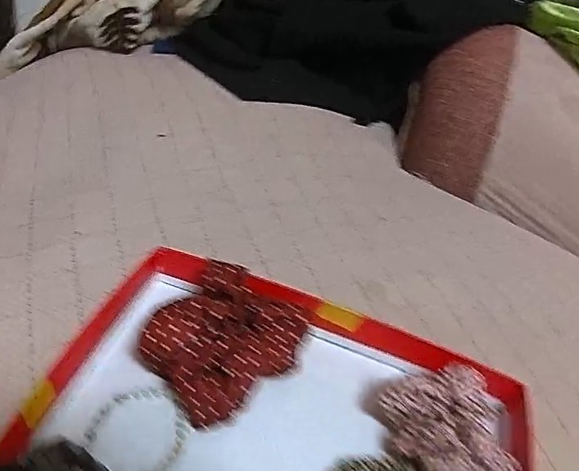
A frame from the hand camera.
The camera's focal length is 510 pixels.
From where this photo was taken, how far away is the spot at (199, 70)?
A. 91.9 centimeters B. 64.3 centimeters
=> B
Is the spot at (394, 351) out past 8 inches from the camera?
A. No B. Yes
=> B
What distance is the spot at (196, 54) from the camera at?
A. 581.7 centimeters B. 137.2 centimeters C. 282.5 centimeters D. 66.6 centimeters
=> D
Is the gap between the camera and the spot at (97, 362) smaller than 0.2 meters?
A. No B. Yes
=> A
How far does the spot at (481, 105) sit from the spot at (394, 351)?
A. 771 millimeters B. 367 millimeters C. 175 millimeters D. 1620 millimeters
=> B
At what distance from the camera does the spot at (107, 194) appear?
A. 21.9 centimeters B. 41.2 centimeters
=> B
